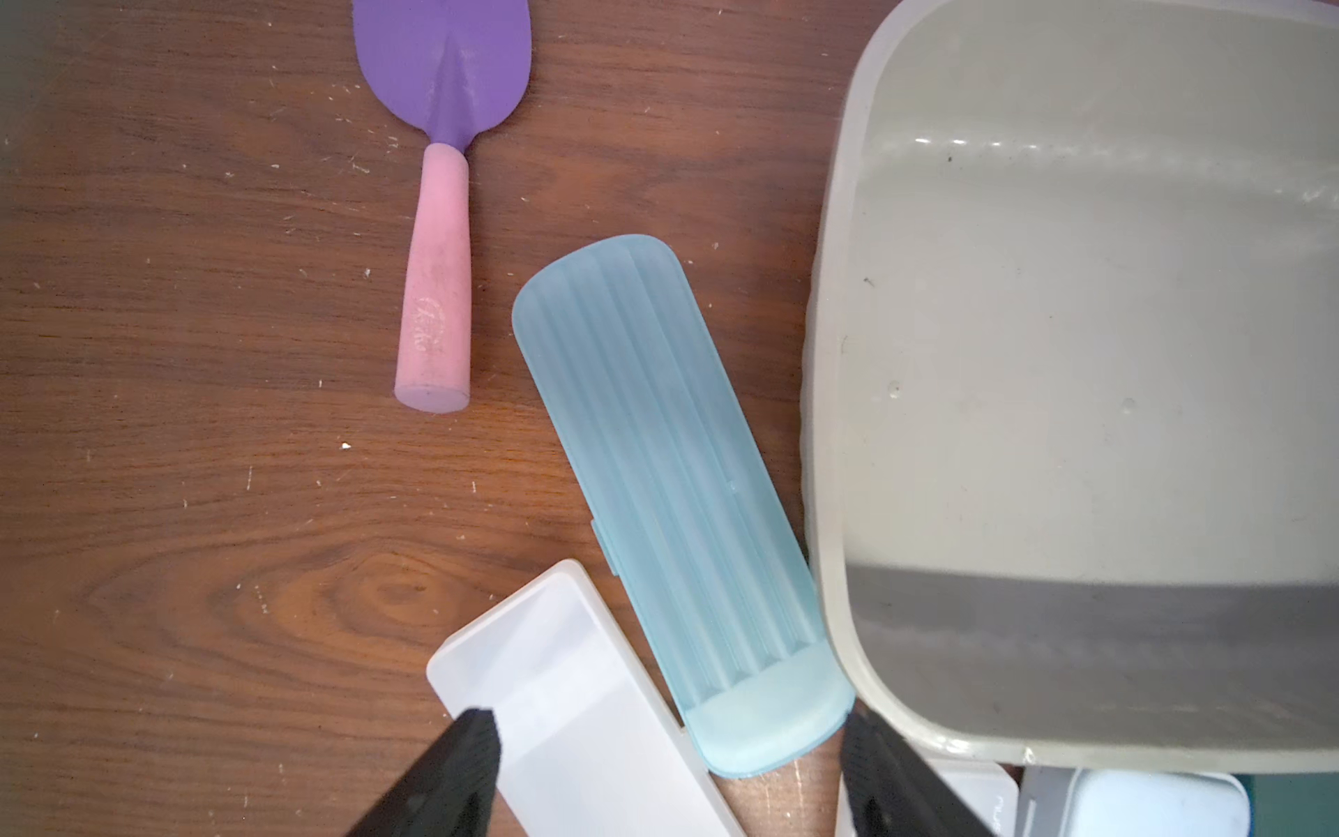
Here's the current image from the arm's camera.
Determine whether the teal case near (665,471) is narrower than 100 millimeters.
yes

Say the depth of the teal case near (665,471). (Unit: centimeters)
around 20.6 centimeters

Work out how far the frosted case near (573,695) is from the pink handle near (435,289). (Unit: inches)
around 6.5 inches

